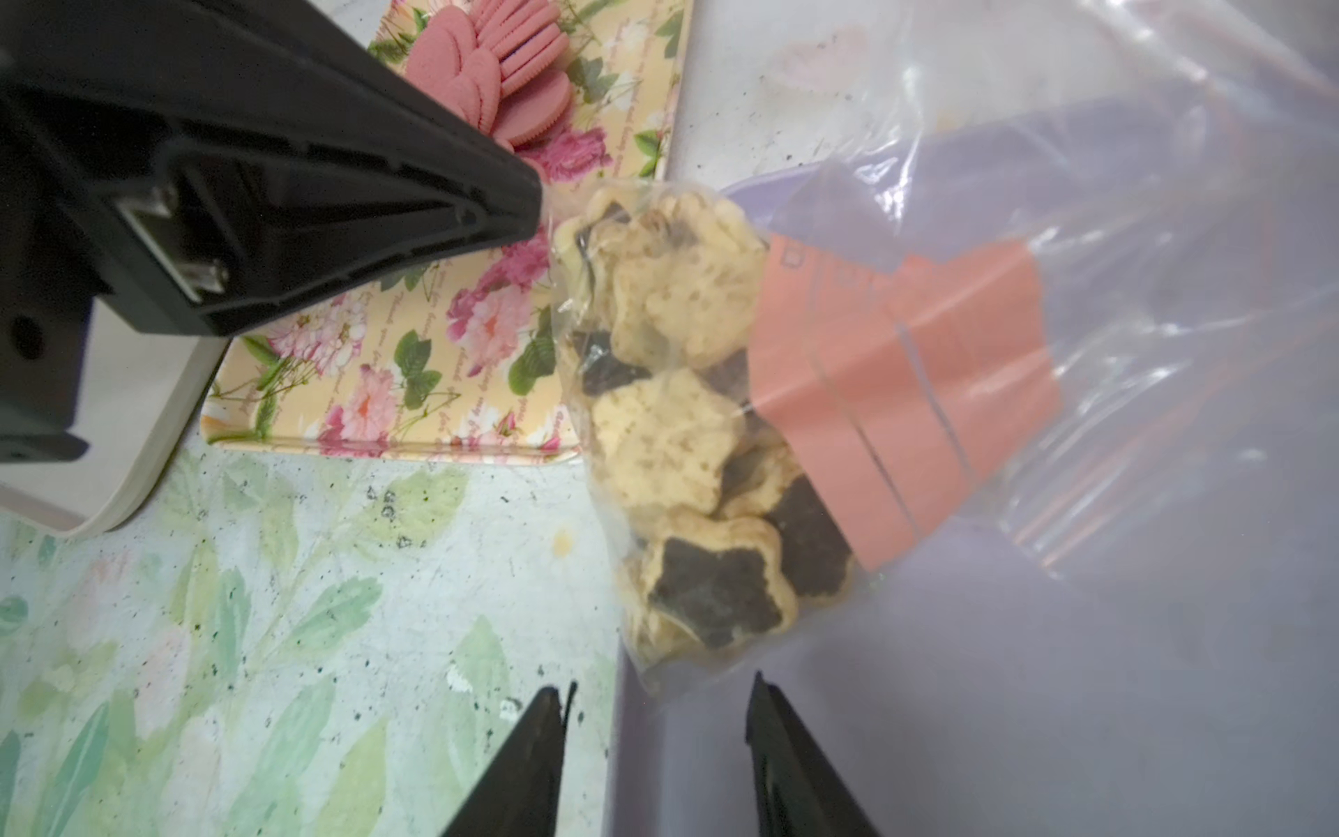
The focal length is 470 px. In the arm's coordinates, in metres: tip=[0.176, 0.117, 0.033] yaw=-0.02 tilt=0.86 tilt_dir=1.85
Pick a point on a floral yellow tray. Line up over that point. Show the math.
Floral yellow tray: at (406, 370)
Spot straight below the gripper: (697, 687)
Gap right in the picture ~ -0.124 m
Gap up in the picture ~ 0.108 m
Picture right, in the arm's axes = (cos(yaw), sin(yaw)) = (cos(-0.02), sin(-0.02)) = (1.000, -0.020)
Picture up, in the arm's axes = (-sin(yaw), cos(yaw)) = (0.020, 1.000)
Move = gap right * picture right + gap up * picture up = -0.124 * (1.000, -0.020) + 0.108 * (0.020, 1.000) = (-0.122, 0.110) m
New position = tip + move = (0.176, 0.117) + (-0.122, 0.110) = (0.054, 0.227) m
Distance to move = sqrt((-0.122)**2 + 0.110**2) = 0.164 m
Lined up before the move (within 0.02 m)? 0.164 >= 0.02, so no
